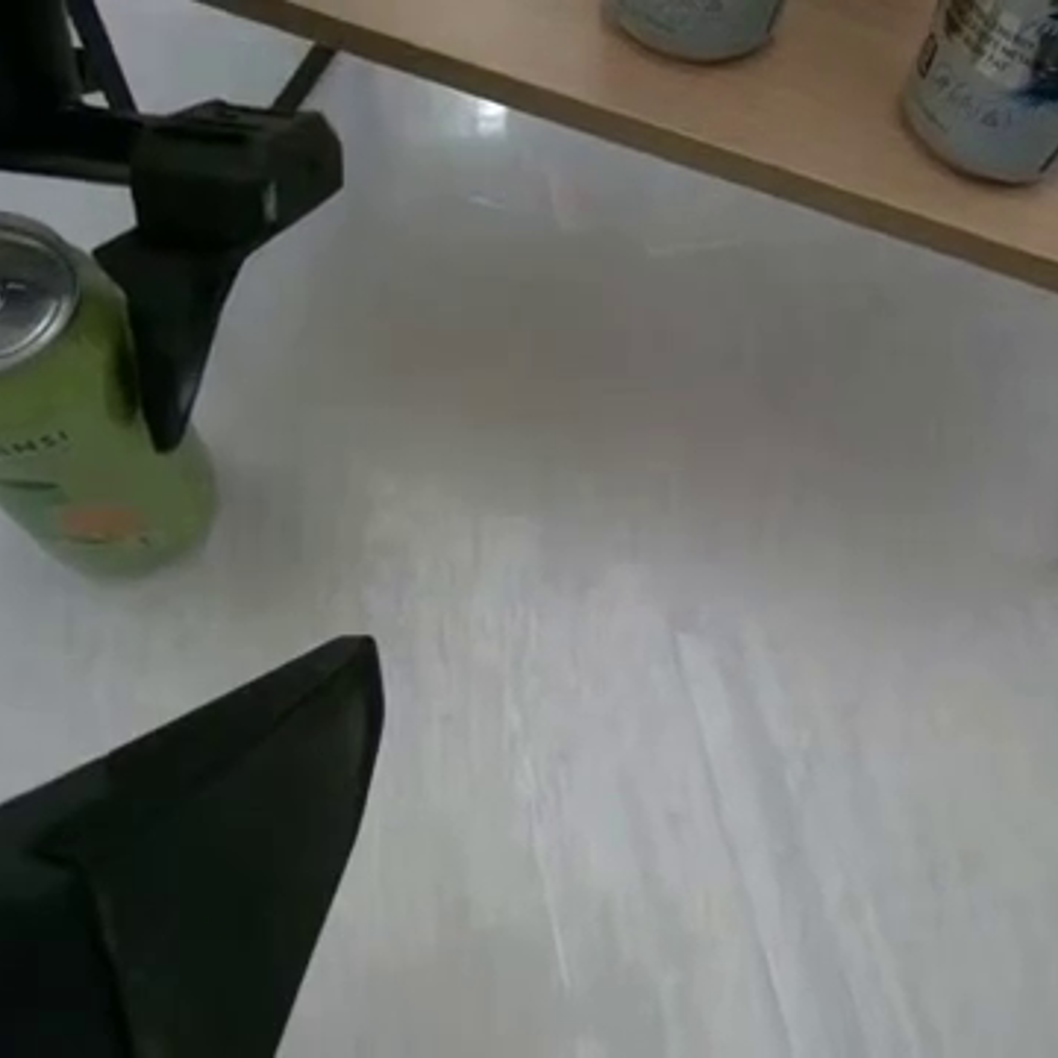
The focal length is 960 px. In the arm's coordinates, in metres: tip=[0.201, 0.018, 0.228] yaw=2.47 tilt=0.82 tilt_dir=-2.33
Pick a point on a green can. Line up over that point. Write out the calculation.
Green can: pixel (27, 392)
Where the gripper would land: (615, 891)
Offset right in the picture ≈ -0.159 m
Offset up in the picture ≈ 0.106 m
Picture right, in the arm's axes = (cos(yaw), sin(yaw)) = (cos(2.47), sin(2.47)) = (-0.783, 0.622)
Picture up, in the arm's axes = (-sin(yaw), cos(yaw)) = (-0.622, -0.783)
Move = offset right × picture right + offset up × picture up = -0.159 × (-0.783, 0.622) + 0.106 × (-0.622, -0.783) = (0.059, -0.182) m
Target = tip + move = (0.201, 0.018) + (0.059, -0.182) = (0.260, -0.164) m
Length of the move = √(0.059² + (-0.182)²) = 0.191 m
Lined up already (within 0.02 m)? 0.191 ≥ 0.02, so no
